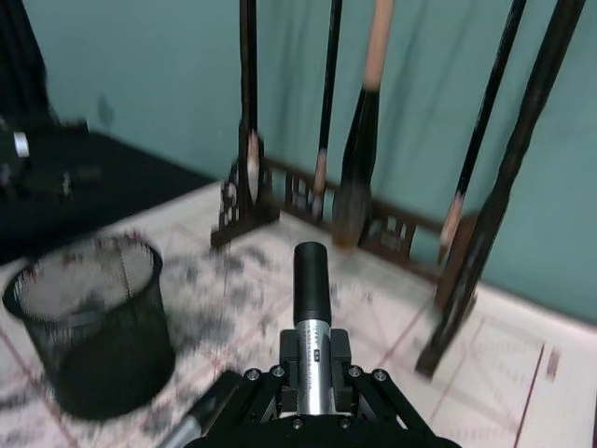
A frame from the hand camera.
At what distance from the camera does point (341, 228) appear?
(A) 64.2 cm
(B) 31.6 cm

(B)

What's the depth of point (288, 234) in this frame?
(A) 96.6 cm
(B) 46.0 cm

(B)

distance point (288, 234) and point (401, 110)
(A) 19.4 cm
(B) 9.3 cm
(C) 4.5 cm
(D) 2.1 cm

(A)

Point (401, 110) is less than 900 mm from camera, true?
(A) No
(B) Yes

(B)

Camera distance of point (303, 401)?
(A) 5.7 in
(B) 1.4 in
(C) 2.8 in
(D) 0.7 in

(A)

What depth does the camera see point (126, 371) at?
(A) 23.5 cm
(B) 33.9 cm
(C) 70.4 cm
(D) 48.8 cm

(A)

